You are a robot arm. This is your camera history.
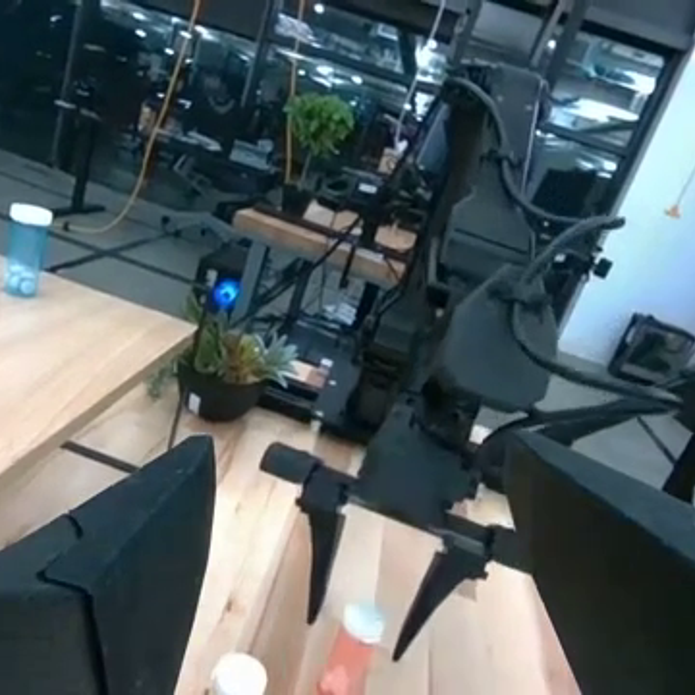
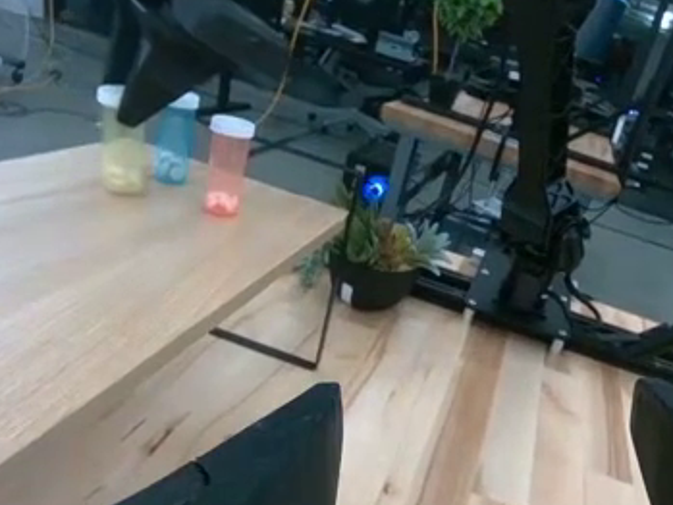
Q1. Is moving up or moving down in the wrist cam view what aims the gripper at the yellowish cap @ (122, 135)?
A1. up

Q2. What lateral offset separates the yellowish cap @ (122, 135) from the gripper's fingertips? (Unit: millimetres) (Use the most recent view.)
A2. left by 203

